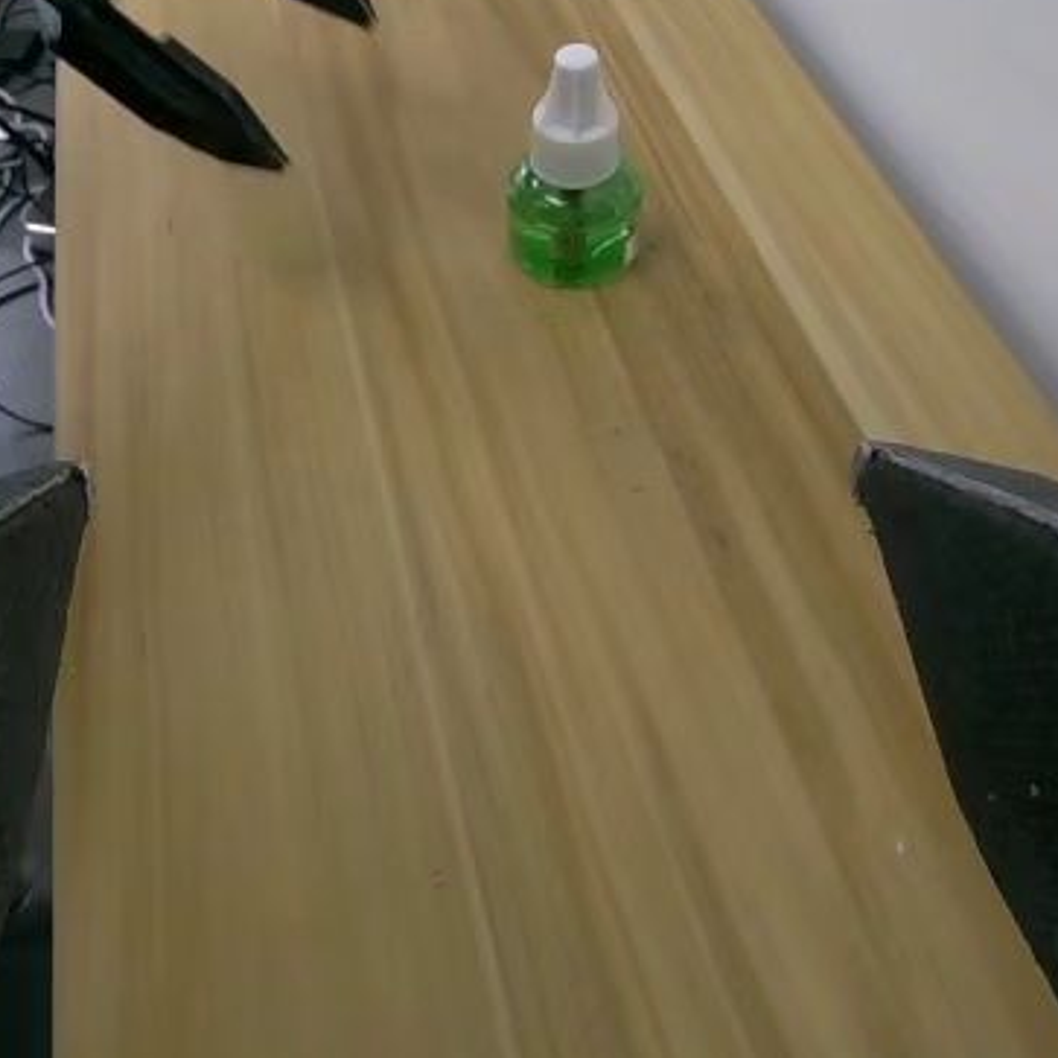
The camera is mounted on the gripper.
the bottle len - 3 in
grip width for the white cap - 1 in
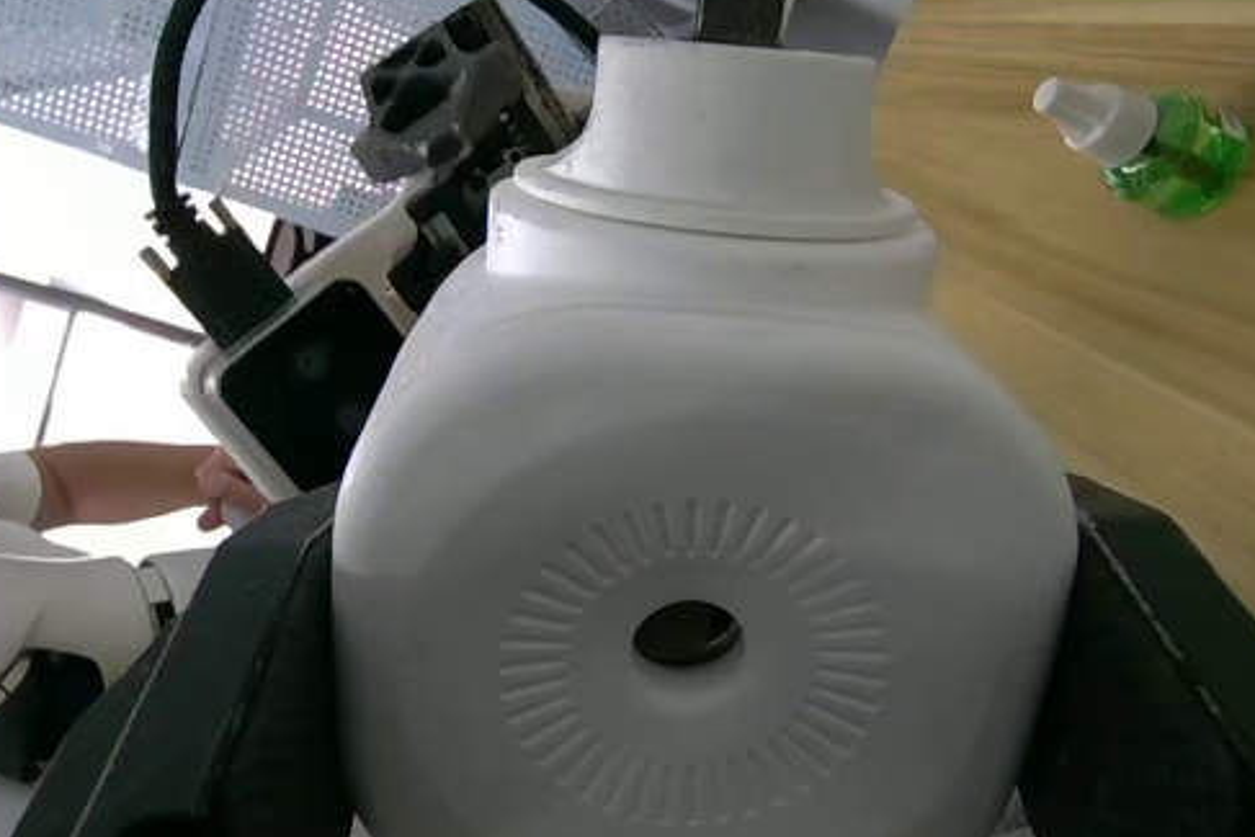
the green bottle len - 3 in
